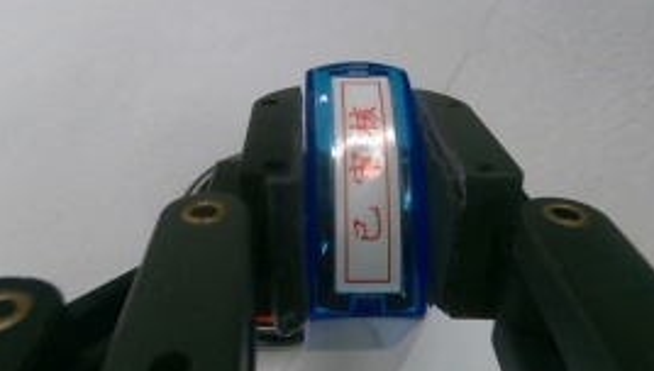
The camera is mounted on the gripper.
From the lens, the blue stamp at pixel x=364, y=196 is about 8.4 centimeters away.
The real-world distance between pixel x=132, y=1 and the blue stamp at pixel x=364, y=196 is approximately 19.1 centimeters.
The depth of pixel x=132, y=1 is 23.0 centimeters.
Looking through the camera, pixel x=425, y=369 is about 17.3 centimeters away.
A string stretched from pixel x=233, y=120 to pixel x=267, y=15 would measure 5.7 centimeters.
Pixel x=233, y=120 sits 20.8 centimeters from the camera.
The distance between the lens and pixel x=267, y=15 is 23.4 centimeters.
